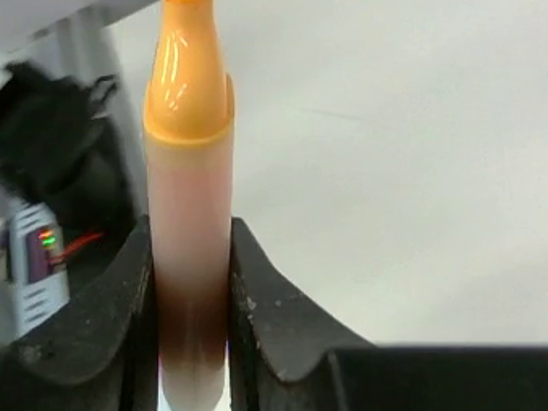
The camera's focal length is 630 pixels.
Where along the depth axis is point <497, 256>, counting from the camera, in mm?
It's 418 millimetres away.
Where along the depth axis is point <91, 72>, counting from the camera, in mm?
It's 645 millimetres away.
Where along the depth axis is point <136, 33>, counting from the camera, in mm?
It's 664 millimetres away.
